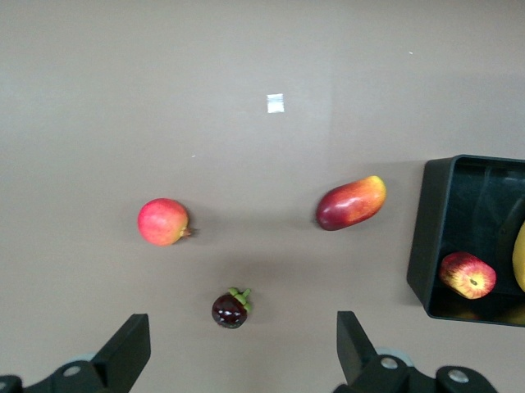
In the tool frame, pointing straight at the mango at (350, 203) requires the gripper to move up.
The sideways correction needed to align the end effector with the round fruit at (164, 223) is 0.146 metres to the left.
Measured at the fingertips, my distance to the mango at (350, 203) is 0.355 metres.
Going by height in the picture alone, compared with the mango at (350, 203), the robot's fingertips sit lower.
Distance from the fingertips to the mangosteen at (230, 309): 0.386 metres.
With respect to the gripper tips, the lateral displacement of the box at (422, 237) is 0.262 metres to the right.
